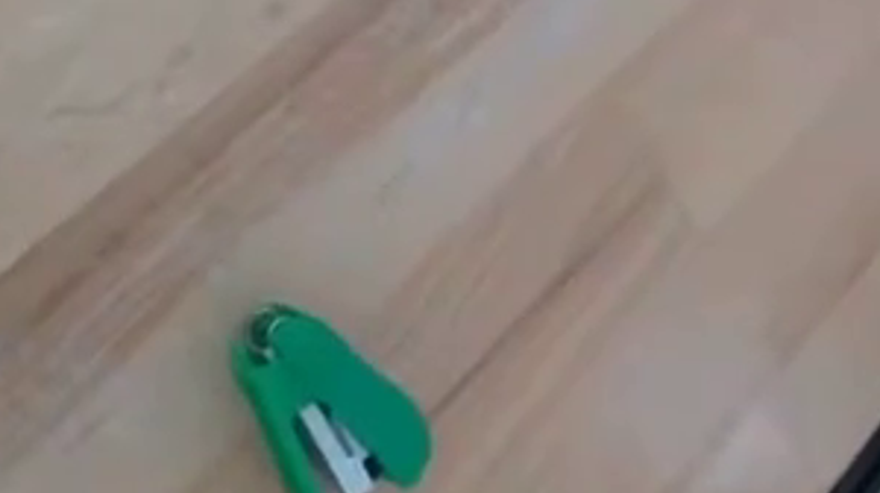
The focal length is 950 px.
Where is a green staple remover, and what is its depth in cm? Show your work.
Pixel: (341, 421)
Edge pixels: (268, 305), (374, 485)
Apparent span = √((374 - 268)² + (485 - 305)²) = 209 px
Physical span ≈ 3.6 cm
Distance from the camera = focal length × physical span / apparent span = 950 × 3.6 / 209 = 16.4 cm
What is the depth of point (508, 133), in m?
0.189
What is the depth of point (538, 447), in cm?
20.7
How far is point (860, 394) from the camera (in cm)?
26.8
